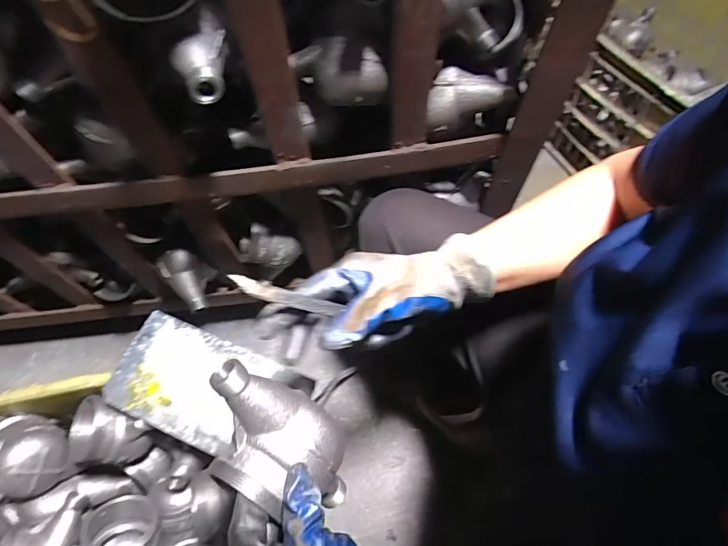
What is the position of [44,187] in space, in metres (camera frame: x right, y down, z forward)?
(-0.358, -0.096, 0.496)

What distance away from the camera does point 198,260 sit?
0.685 meters

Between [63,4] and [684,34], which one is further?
[684,34]

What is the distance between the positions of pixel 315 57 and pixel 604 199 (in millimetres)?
285

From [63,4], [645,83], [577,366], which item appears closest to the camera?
[577,366]

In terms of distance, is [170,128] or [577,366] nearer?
[577,366]

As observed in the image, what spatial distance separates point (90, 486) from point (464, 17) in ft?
2.393

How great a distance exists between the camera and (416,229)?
50.2 centimetres

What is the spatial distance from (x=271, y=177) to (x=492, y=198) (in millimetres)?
292

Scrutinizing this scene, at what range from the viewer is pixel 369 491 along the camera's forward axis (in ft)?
2.505

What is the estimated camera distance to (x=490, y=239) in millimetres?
381

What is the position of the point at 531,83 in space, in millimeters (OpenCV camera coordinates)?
(164, -185, 432)

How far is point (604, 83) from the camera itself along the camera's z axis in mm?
910

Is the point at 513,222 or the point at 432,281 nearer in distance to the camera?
the point at 432,281

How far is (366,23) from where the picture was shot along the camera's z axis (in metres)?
0.385

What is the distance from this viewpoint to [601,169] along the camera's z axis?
15.36 inches

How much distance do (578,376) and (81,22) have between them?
444 millimetres

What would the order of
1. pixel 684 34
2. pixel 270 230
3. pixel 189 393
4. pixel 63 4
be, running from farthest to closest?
pixel 684 34
pixel 270 230
pixel 189 393
pixel 63 4

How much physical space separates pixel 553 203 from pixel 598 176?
0.043 m

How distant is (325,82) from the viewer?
418 millimetres

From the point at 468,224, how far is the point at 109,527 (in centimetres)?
58.4

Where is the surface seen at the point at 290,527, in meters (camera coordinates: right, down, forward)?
(-0.045, 0.155, 0.270)

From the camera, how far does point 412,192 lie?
0.549m
